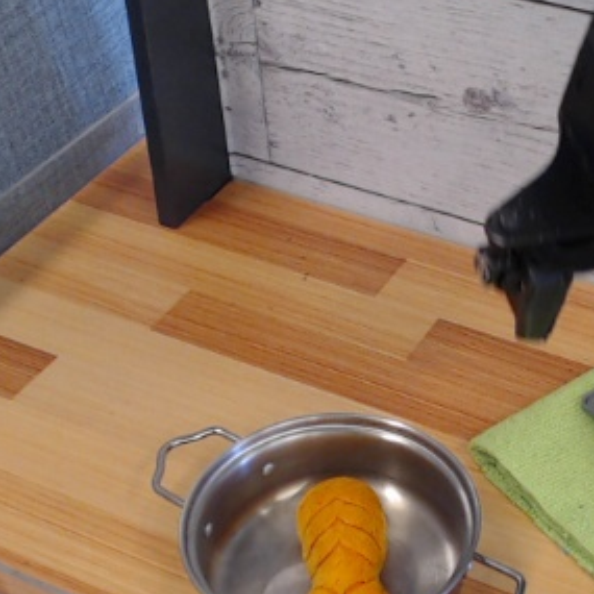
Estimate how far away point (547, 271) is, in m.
0.380
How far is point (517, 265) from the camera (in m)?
0.384
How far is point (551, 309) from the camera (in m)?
0.400
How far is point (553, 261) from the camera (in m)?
0.382
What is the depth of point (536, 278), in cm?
37.9
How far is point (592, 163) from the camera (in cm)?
37.7
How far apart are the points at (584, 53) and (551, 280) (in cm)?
6.6
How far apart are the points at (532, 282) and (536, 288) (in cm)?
0.3
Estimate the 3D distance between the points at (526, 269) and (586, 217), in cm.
2.4
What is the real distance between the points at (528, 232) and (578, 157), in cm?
3.2
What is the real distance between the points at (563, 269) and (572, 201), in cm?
2.2
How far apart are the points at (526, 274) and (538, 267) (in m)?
0.005
